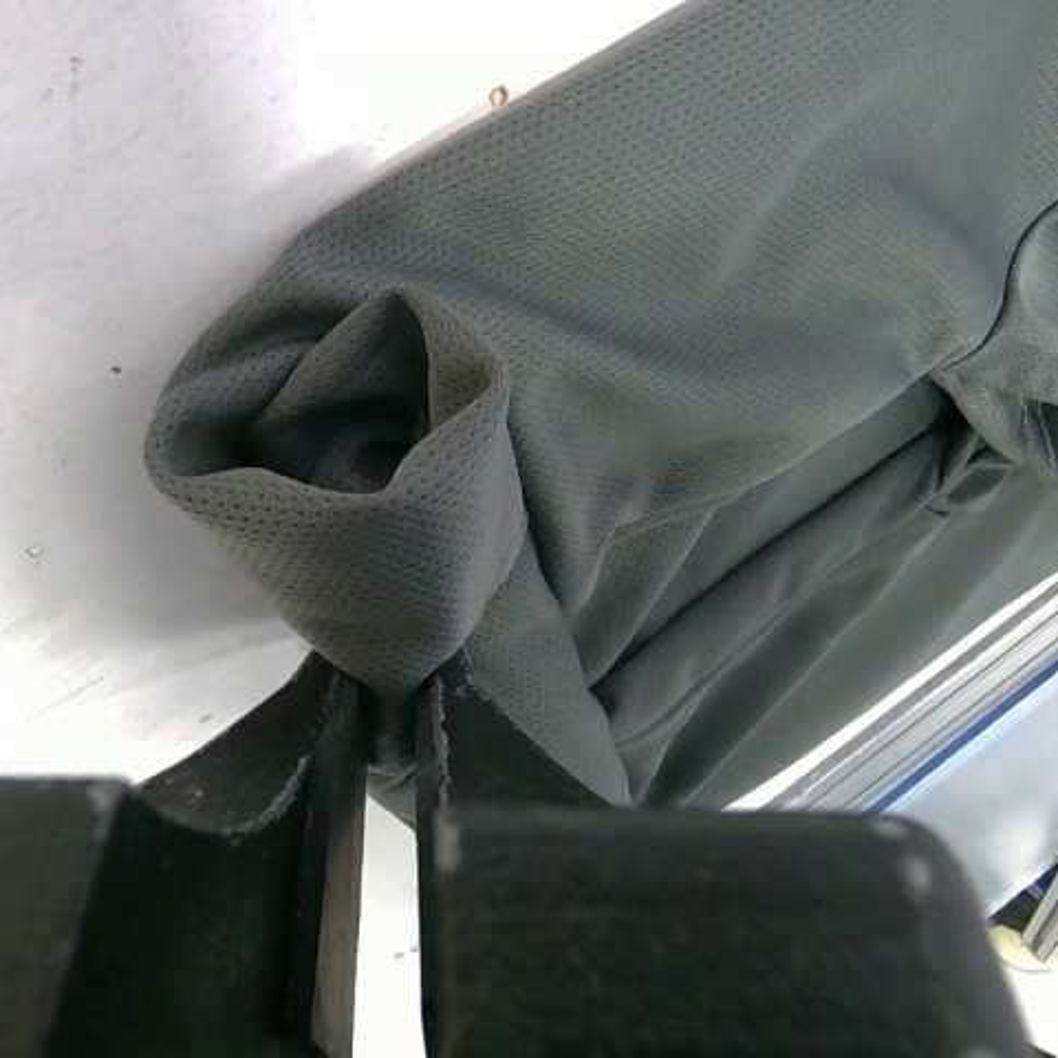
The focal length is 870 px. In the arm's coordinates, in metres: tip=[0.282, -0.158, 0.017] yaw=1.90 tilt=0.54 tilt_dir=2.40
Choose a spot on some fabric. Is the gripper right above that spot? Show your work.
Fabric: pixel (638, 397)
Spot straight below the gripper: (382, 609)
Error right in the picture ≈ 0.043 m
Error up in the picture ≈ 0.037 m
Picture right, in the arm's axes = (cos(yaw), sin(yaw)) = (cos(1.90), sin(1.90)) = (-0.323, 0.946)
Picture up, in the arm's axes = (-sin(yaw), cos(yaw)) = (-0.946, -0.323)
Move = error right · picture right + error up · picture up = 0.043 · (-0.323, 0.946) + 0.037 · (-0.946, -0.323) = (-0.049, 0.029) m
Goal = tip + move = (0.282, -0.158) + (-0.049, 0.029) = (0.233, -0.129) m
Length of the move = √((-0.049)² + 0.029²) = 0.057 m
Lined up (within 0.02 m)? 0.057 ≥ 0.02, so no
